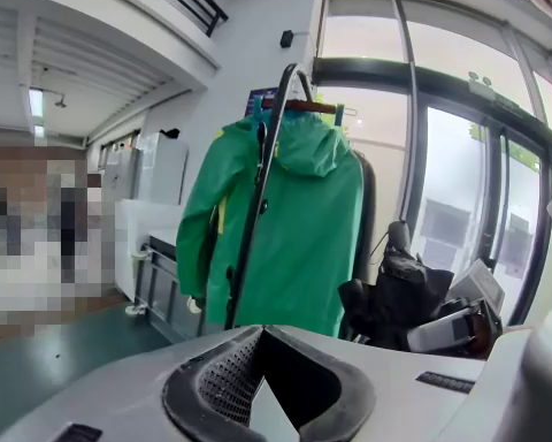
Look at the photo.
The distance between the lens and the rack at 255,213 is 35.6 cm.
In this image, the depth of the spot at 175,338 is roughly 103.6 cm.
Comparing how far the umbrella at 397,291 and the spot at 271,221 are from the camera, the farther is the spot at 271,221.
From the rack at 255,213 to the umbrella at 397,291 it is 27.6 cm.
